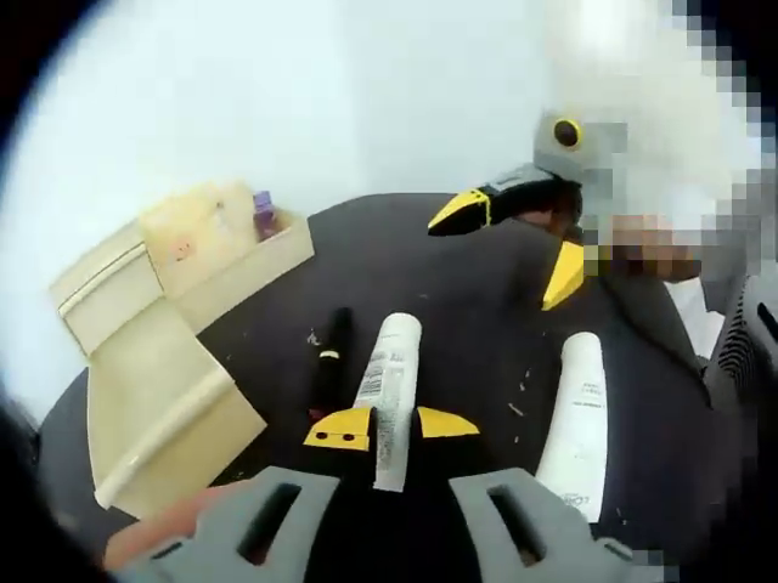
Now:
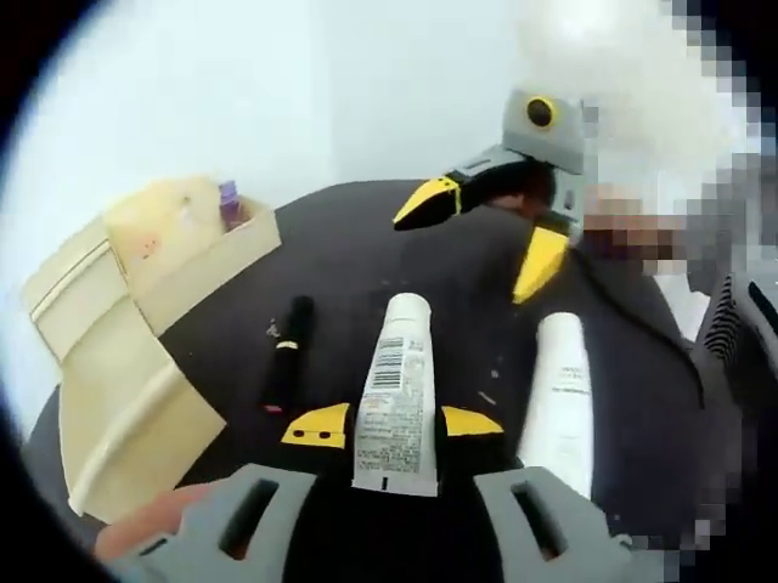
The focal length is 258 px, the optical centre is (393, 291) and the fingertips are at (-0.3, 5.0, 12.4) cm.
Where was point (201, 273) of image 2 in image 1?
[236, 280]
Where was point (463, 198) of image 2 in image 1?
[493, 211]
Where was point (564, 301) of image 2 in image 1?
[588, 321]
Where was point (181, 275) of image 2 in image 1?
[216, 280]
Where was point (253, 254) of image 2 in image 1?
[287, 263]
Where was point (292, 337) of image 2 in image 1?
[333, 346]
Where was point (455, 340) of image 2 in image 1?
[483, 354]
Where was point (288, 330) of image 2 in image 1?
[329, 340]
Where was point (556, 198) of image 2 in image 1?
[582, 216]
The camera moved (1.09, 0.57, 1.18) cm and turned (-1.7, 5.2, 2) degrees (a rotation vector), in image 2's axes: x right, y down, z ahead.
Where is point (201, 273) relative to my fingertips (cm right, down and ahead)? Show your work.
Match in image 1: (236, 280)
Lens distortion: too large to triangulate
Depth by eye ≈ 23.2 cm
Right of the camera ≈ -21.8 cm
Down from the camera ≈ -2.0 cm
Offset = (right, down, depth) - fingertips = (-21.8, -2.0, 23.2) - (-0.3, 5.0, 12.4) = (-21.5, -7.0, 10.8) cm
Between the fingers? no
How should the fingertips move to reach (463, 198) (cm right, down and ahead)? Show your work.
Match in image 1: (493, 211)
Lens distortion: small
Without the rotation = (493, 211) rotated by (1.7, -5.2, -2) degrees = (465, 202)
Parallax in y = 202 - 198 = 4 px, too small to triangulate
Depth by eye ≈ 18.3 cm
Right of the camera ≈ 5.4 cm
Down from the camera ≈ -7.1 cm
Offset = (right, down, depth) - fingertips = (5.4, -7.1, 18.3) - (-0.3, 5.0, 12.4) = (5.7, -12.1, 5.9) cm
Between the fingers? no
